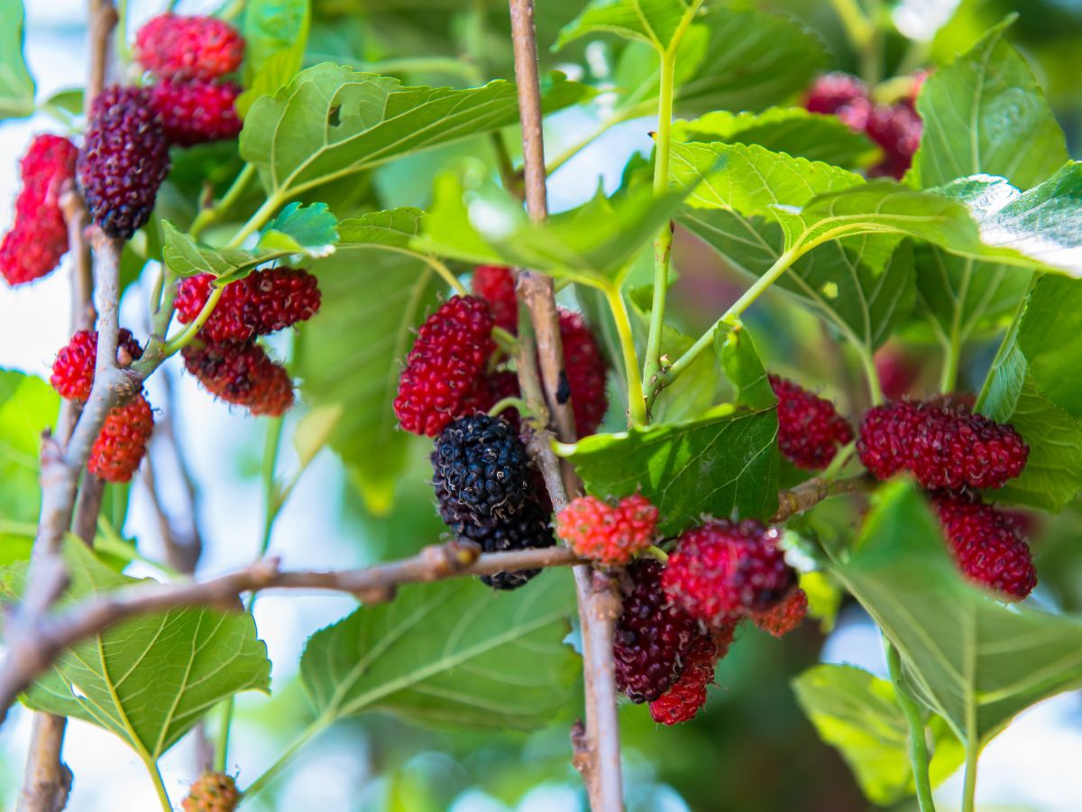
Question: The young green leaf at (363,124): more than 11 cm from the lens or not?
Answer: yes

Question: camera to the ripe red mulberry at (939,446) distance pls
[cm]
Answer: 24

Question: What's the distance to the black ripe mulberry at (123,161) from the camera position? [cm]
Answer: 26

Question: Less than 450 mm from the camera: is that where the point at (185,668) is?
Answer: yes

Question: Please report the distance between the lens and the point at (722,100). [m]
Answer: 0.33

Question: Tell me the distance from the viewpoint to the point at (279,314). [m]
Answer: 0.25

